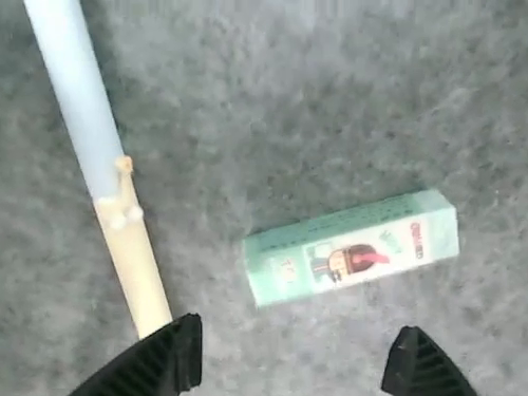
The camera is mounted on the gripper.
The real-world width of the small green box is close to 2.2 centimetres.
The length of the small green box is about 6.2 centimetres.
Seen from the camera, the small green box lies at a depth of 13.6 centimetres.
